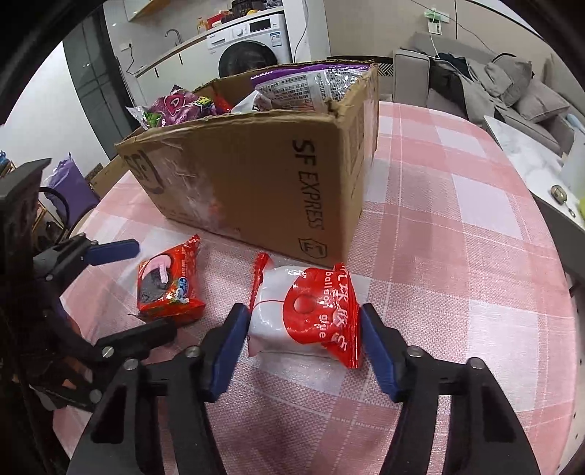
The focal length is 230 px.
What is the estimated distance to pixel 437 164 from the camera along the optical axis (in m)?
0.204

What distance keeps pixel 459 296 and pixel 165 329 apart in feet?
0.615

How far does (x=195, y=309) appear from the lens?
0.125 m

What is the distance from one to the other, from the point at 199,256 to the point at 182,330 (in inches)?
2.46

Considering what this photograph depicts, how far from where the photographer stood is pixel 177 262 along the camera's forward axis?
0.438 ft

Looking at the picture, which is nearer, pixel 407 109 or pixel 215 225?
pixel 215 225

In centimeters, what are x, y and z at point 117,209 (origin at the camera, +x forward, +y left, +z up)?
(26.5, 29.9, 7.2)

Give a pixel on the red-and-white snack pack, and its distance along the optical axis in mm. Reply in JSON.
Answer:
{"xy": [303, 314], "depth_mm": 103}

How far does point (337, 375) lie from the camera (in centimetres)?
10.7

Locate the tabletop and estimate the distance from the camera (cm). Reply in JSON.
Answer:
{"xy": [456, 219], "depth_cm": 15.7}

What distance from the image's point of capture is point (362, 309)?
109mm

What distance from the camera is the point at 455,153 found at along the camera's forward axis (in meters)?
0.217

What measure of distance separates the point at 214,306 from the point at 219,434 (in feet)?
0.282

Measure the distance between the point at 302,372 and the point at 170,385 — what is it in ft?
0.240

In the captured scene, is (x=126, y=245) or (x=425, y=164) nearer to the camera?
(x=126, y=245)

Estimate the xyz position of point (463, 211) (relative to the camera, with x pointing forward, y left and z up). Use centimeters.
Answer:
(16.1, -14.3, 3.8)

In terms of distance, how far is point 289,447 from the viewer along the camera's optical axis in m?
0.085

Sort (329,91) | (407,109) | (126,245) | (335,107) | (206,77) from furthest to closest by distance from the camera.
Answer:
(206,77) > (407,109) > (126,245) > (329,91) > (335,107)

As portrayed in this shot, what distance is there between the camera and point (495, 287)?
0.382 feet
